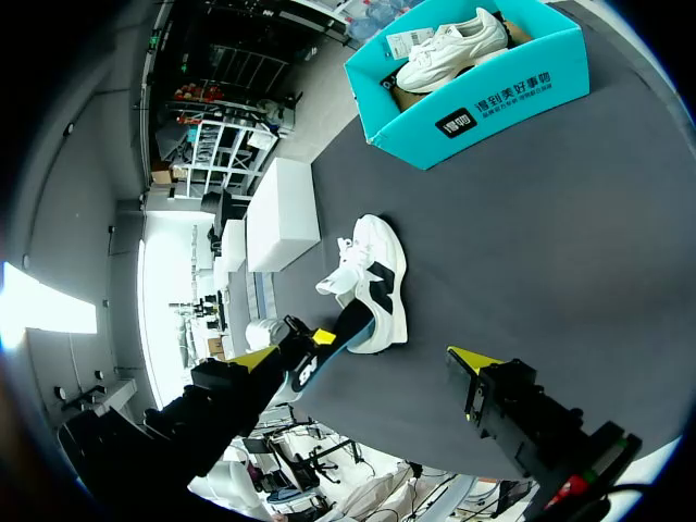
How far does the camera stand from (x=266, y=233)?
68.9cm

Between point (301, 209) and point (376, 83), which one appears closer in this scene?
point (376, 83)

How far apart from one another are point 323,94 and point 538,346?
3.082 meters

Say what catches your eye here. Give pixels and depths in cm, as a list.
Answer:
- shoe (383, 273): 44.8 cm
- teal shoebox (489, 103): 23.2 cm

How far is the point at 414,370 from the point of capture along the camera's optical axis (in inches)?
17.47

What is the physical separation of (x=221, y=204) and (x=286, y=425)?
3372 millimetres

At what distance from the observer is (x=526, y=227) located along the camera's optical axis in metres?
0.284

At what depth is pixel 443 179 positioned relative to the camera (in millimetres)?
391

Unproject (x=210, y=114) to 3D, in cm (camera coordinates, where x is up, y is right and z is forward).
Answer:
(213.7, -215.2, 209.8)

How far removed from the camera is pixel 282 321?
1.780ft

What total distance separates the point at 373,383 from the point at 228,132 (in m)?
4.428

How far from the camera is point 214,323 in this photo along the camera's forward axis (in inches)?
137.08

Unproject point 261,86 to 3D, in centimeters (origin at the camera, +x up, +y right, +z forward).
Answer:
(388.9, -220.9, 336.8)

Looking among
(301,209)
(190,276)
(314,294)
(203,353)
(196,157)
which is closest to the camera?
(301,209)

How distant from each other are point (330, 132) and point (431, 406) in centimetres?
240.7

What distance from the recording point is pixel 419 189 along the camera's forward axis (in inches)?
17.07

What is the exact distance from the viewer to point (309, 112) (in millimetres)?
2424

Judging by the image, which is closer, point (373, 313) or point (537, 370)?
point (537, 370)
